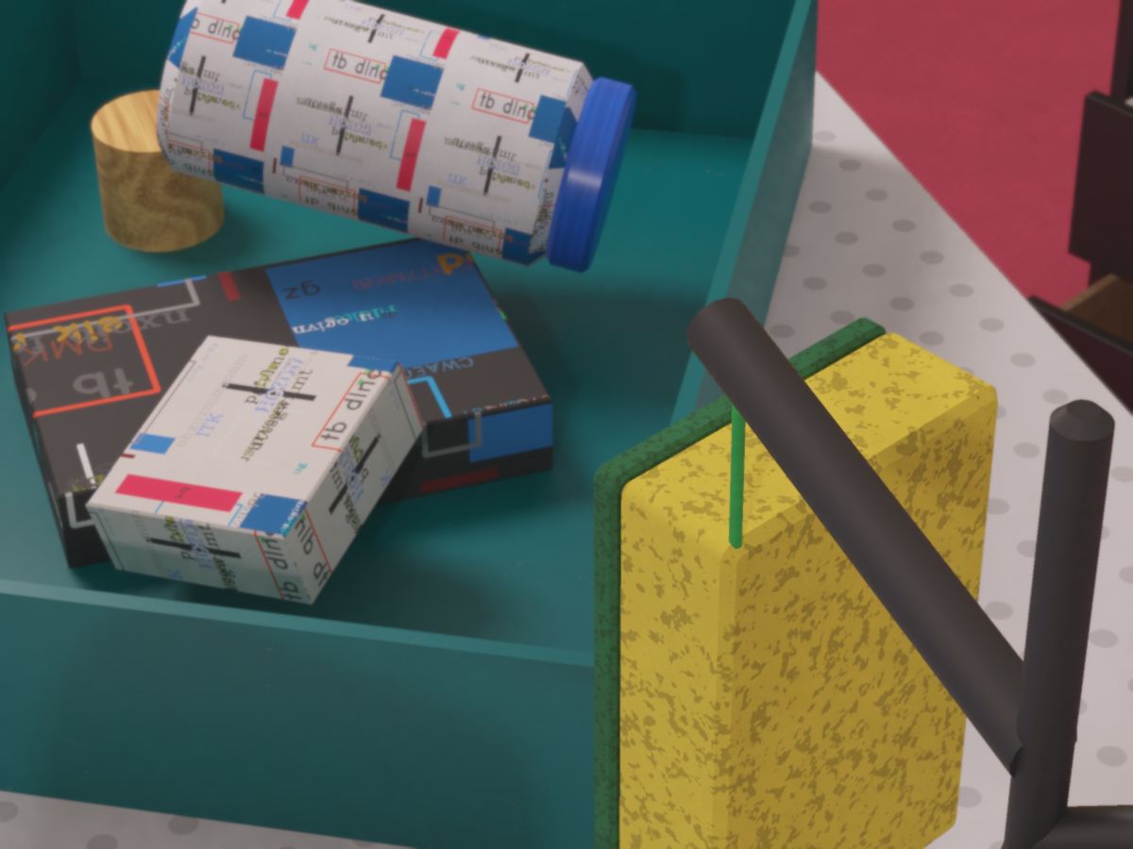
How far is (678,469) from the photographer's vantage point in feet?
1.63

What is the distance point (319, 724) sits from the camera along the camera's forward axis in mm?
766

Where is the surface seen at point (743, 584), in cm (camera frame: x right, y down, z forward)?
(3.0, 2.7, 48.5)

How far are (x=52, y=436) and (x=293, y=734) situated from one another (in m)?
0.17

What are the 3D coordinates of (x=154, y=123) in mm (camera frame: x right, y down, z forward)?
(-149, -109, 1022)

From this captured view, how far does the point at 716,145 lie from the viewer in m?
1.09

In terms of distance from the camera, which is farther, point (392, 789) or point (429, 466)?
point (429, 466)

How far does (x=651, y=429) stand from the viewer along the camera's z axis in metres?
0.94

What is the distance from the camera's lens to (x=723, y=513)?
0.49m

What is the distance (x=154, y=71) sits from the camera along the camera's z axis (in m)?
1.13

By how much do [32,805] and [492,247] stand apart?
0.842ft

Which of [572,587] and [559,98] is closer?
[572,587]

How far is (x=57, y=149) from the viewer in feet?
3.58

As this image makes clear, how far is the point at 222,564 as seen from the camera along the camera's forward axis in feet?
2.73

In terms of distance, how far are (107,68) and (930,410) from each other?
26.88 inches

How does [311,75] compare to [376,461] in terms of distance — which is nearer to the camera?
[376,461]

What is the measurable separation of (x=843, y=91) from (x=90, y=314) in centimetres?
180.3
